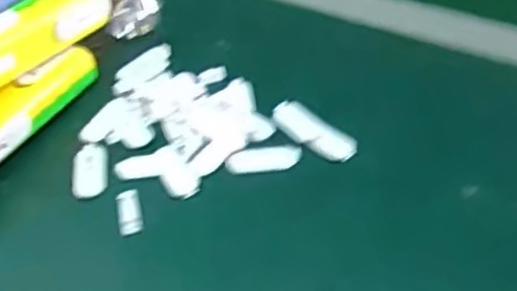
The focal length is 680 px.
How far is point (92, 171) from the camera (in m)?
0.50
